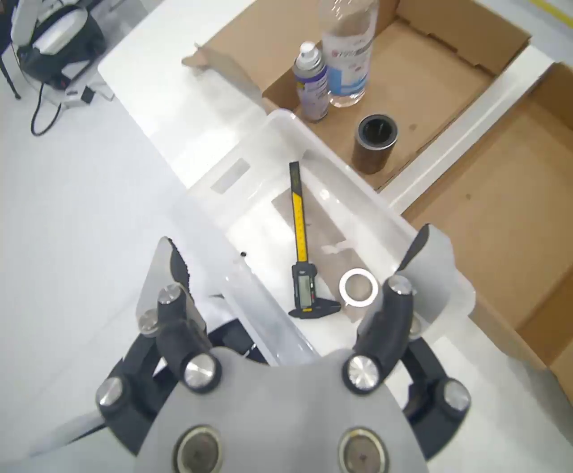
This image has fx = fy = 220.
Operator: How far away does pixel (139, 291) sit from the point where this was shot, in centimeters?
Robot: 119.4 centimeters
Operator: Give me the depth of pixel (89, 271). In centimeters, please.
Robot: 129.3 centimeters
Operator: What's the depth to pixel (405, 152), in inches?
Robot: 12.4 inches
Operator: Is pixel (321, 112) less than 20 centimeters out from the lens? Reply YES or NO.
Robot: NO
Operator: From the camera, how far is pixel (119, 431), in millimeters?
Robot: 54 millimeters
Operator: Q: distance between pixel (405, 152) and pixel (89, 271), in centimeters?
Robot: 177.7 centimeters
